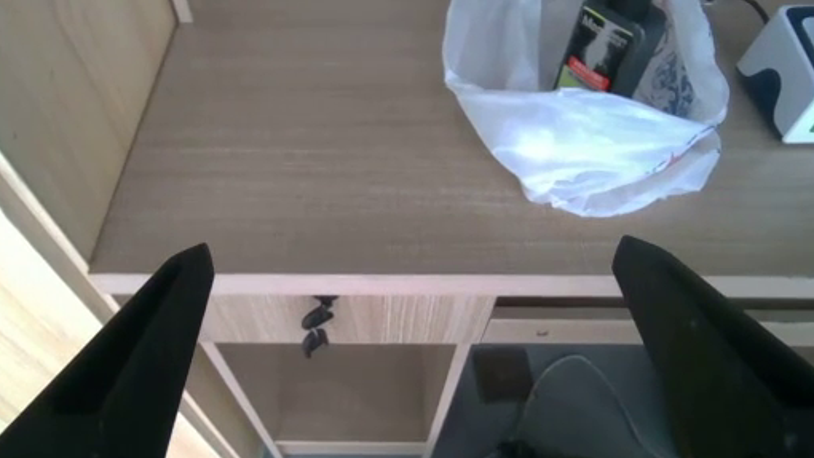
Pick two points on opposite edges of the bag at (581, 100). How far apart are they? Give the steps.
Real span ≈ 19.9 cm
Endpoints: (458, 100), (727, 100)
Span in pixels = 727 − 458 = 269 px
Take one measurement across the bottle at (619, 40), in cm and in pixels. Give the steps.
Real span ≈ 6.3 cm
Endpoints: (576, 25), (653, 52)
Span in pixels = √((653 − 576)² + (52 − 25)²) = 82 px
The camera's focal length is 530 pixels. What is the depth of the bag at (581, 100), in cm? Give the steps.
Depth = focal length × real span ÷ span in pixels = 530 × 19.9 ÷ 269 = 39.2 cm
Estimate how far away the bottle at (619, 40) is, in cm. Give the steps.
Depth = focal length × real span ÷ span in pixels = 530 × 6.3 ÷ 82 = 40.7 cm
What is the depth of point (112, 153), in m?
0.43
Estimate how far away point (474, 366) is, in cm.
110.0
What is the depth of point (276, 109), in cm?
48.6
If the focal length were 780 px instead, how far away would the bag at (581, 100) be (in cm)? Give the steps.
Depth = focal length × real span ÷ span in pixels = 780 × 19.9 ÷ 269 = 57.7 cm
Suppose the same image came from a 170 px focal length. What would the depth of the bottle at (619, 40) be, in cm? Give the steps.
Depth = focal length × real span ÷ span in pixels = 170 × 6.3 ÷ 82 = 13.1 cm
